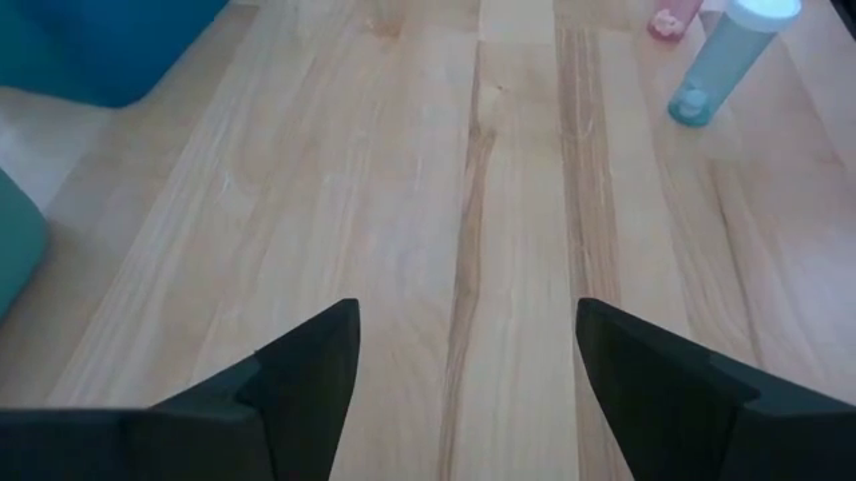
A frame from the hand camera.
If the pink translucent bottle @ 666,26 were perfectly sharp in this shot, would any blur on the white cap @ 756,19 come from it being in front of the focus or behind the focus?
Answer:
In front of the focus.
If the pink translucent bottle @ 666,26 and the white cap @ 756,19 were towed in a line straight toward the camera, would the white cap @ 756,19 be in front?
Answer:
Yes.
